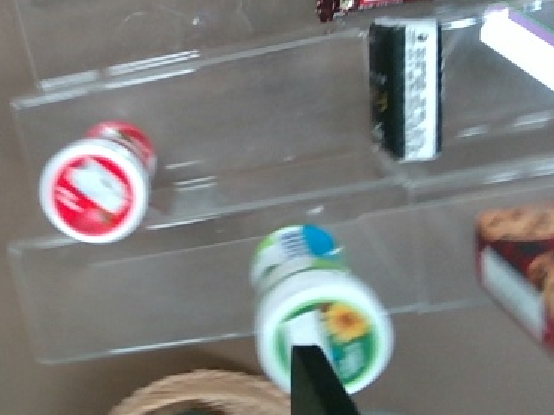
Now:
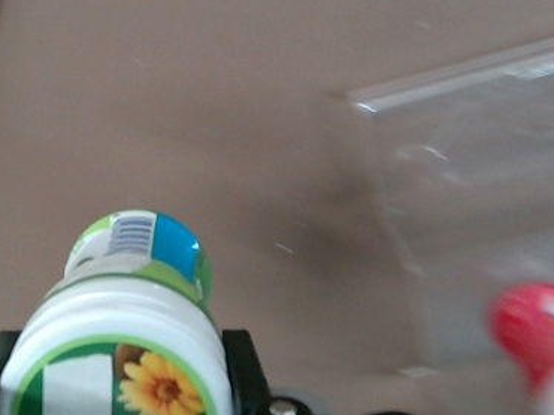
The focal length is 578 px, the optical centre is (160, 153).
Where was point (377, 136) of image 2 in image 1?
[46, 23]
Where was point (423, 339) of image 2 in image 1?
hidden
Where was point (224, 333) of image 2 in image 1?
on the gripper
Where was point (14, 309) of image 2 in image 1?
out of view
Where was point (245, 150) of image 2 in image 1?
out of view
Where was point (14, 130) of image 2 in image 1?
out of view
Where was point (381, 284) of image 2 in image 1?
hidden
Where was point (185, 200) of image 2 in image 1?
out of view
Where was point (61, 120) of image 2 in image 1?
out of view
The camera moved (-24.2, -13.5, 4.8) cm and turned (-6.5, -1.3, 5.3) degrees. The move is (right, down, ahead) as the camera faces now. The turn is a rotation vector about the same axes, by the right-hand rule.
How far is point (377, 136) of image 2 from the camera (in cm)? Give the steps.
In image 1: (46, 23)
Lens distortion: small
Corrected for the turn = (46, 23) rotated by (6.5, 1.3, -5.3) degrees = (41, -36)
Parallax in x = 41 - 377 = -336 px
Pixels from centre = 41 - 160 = -119 px
Depth = (focal length * move right - pixels from centre * move ahead) / parallax = (578 * (-24.2) - (-119) * 4.8) / (-336) = (-13987.6 - (-571.2)) / (-336) = -13416.4 / (-336) = 39.9 cm
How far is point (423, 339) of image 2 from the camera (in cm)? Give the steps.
In image 1: hidden, so can't triangulate
Estimated depth ≈ 44.7 cm
